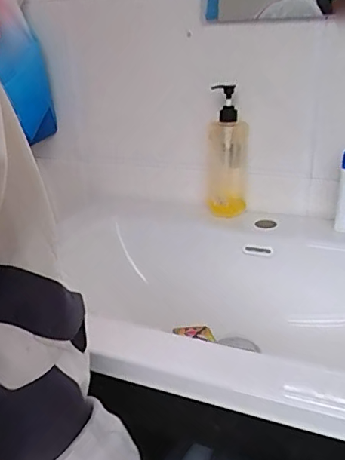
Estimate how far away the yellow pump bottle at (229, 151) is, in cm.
83.6
